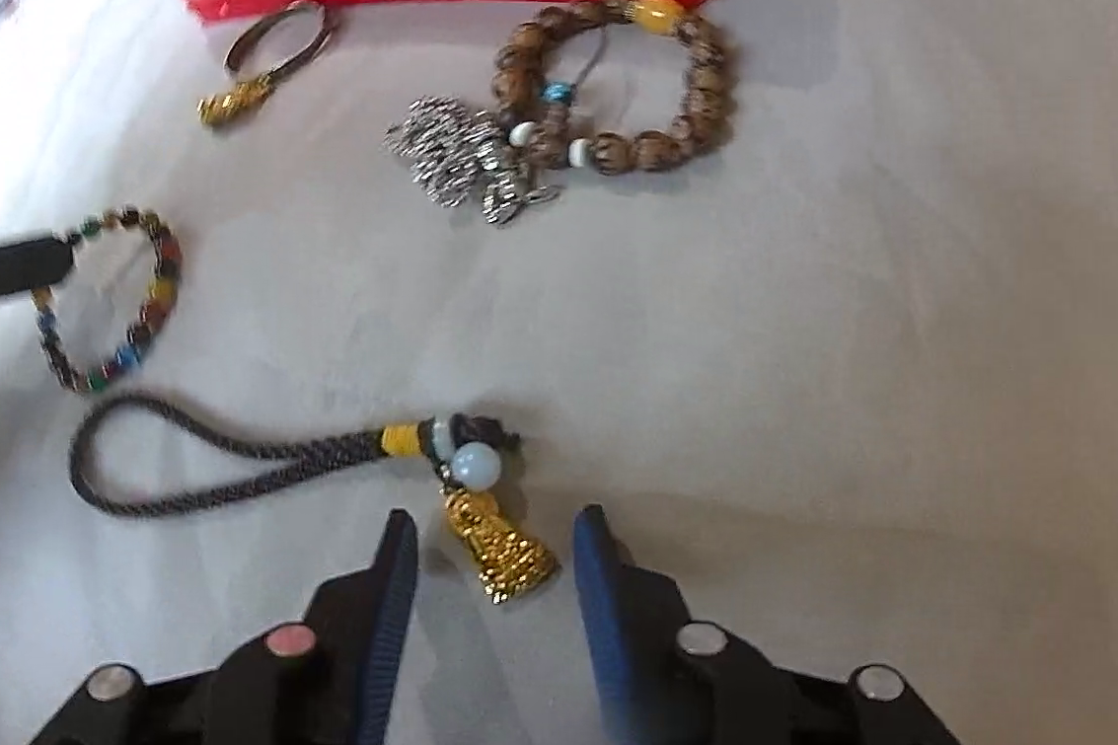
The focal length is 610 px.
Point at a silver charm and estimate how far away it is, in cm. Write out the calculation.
Location: (453, 146)
Opposite edges: (427, 194), (504, 132)
Apparent size = sqrt((504 - 427)**2 + (194 - 132)**2) = 99 px
True size ~ 2.8 cm
Distance = focal length * true size / apparent size = 610 * 2.8 / 99 = 17.3 cm
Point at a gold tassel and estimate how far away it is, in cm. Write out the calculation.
Location: (513, 564)
Opposite edges: (475, 492), (530, 591)
Apparent size = sqrt((530 - 475)**2 + (591 - 492)**2) = 113 px
True size ~ 2.4 cm
Distance = focal length * true size / apparent size = 610 * 2.4 / 113 = 13.0 cm
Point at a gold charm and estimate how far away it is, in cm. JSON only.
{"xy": [217, 111], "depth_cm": 19.5}
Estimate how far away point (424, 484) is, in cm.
13.4
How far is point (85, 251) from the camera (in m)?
0.197
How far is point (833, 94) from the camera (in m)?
0.145
